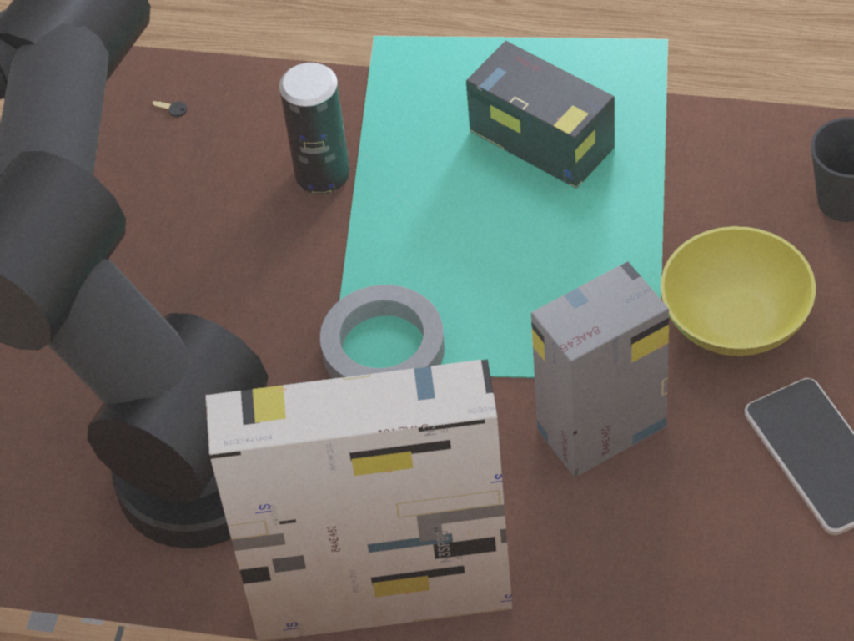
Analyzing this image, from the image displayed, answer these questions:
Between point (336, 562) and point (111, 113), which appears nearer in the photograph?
point (336, 562)

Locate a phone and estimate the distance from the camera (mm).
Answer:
(810, 449), 2017 mm

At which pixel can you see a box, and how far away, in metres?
(600, 368), 1.921 metres

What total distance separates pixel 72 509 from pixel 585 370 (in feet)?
1.552

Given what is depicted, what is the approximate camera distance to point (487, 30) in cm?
319.0

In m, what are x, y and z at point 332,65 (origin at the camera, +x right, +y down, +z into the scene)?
(-0.094, -0.254, 2.337)

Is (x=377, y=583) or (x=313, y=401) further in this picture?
(x=377, y=583)

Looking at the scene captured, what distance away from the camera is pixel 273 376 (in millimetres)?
2113

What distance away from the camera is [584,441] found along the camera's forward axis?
199.1 cm

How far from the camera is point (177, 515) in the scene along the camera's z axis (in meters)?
1.990

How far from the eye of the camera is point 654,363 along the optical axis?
1962 mm

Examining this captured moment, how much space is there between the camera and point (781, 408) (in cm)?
204.4

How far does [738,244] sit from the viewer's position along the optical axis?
212.7 cm

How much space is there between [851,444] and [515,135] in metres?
0.447

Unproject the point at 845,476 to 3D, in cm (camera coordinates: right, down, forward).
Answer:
(35.6, 13.3, 199.8)

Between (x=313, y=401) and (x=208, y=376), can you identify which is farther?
(x=208, y=376)

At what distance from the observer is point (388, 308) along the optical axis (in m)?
2.133

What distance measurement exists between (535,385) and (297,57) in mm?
1280

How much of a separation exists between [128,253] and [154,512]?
31.8 centimetres
